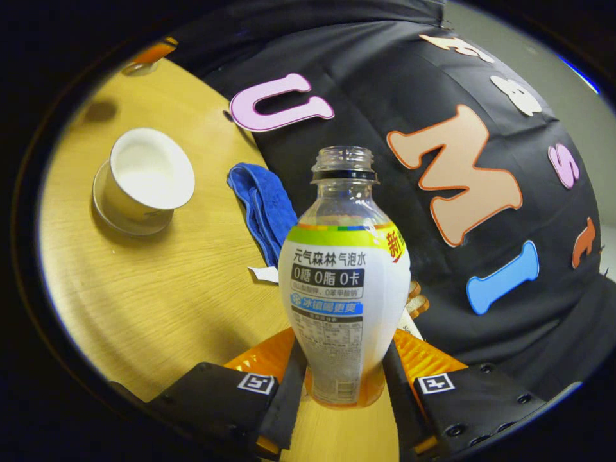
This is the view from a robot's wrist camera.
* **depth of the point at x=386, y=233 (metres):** 0.073
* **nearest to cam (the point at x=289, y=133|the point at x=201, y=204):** point at x=201, y=204
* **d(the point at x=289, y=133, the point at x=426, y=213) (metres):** 0.502
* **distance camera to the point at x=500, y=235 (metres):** 0.394
